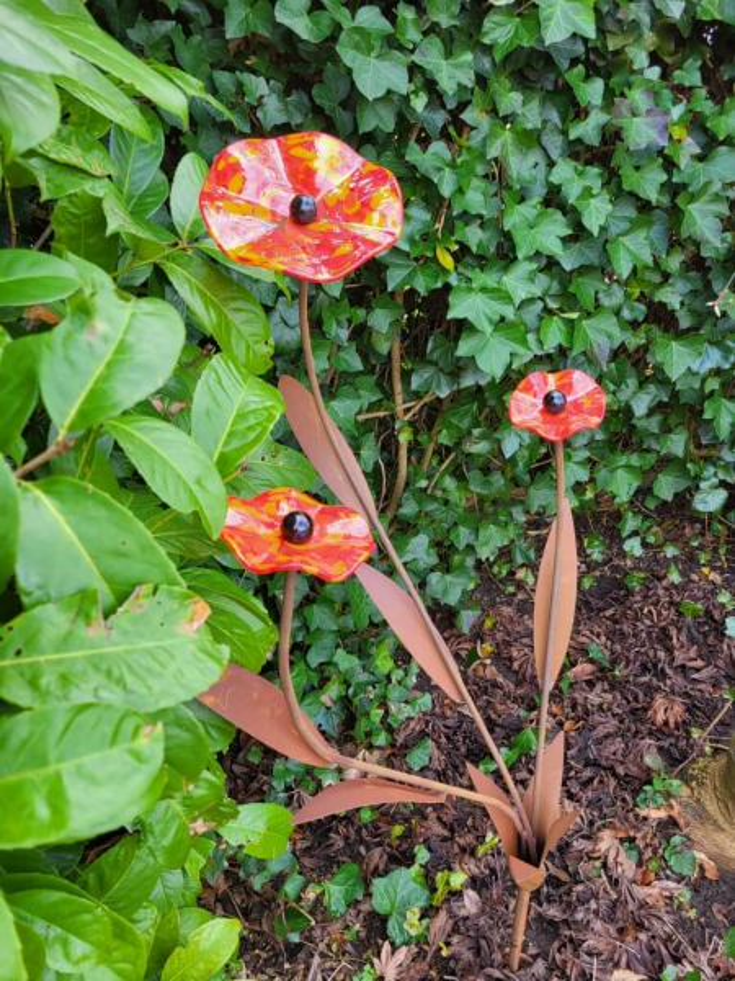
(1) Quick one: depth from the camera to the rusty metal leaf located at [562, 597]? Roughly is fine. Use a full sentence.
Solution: Relative to the camera, the rusty metal leaf located at [562, 597] sits at a depth of 114 centimeters.
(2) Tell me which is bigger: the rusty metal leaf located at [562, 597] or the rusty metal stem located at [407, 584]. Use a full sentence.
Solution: Comparing the rusty metal leaf located at [562, 597] and the rusty metal stem located at [407, 584], the one that measures more along its longest axis is the rusty metal stem.
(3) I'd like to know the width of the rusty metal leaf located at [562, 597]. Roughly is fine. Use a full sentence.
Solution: To fit around the rusty metal leaf located at [562, 597], the fingers should spread 4 centimeters.
